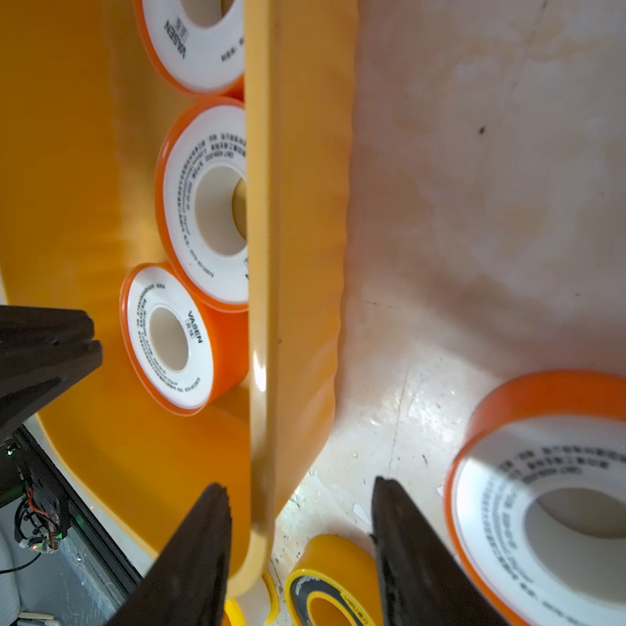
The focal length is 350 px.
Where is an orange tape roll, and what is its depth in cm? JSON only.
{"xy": [206, 355], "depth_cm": 15.4}
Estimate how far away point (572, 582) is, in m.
0.095
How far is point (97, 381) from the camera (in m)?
0.203
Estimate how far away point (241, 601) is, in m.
0.196
